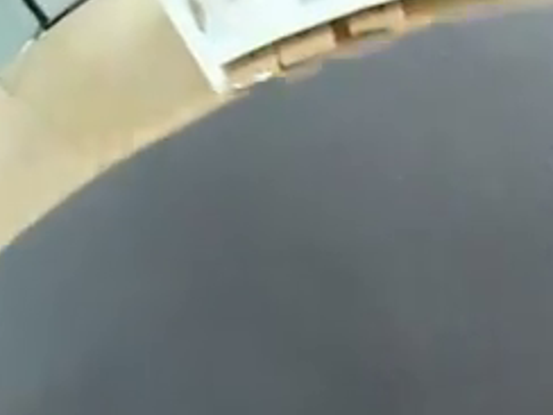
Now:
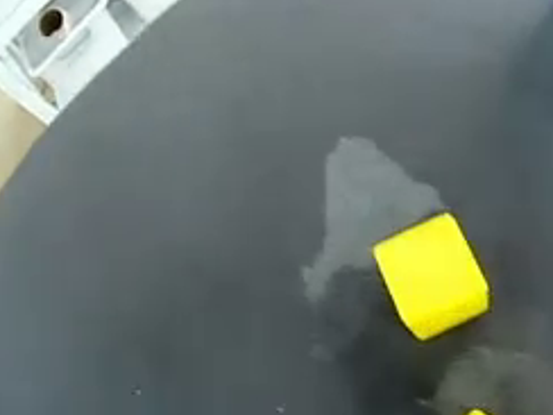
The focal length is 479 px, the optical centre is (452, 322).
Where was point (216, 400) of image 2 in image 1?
out of view
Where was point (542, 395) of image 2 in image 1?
out of view
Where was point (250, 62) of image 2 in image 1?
out of view
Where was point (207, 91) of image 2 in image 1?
[517, 166]
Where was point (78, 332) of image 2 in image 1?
[274, 396]
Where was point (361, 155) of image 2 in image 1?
out of view
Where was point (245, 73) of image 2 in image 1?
out of view
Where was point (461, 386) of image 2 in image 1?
out of view
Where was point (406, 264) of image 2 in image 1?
out of view
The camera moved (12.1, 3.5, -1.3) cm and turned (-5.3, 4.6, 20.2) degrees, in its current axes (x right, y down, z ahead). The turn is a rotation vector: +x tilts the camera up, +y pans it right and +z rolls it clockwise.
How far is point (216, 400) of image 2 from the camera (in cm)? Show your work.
Same point in image 1: out of view, so can't triangulate
Depth: about 18.2 cm
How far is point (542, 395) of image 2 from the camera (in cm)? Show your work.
Same point in image 1: out of view, so can't triangulate
Depth: about 17.5 cm
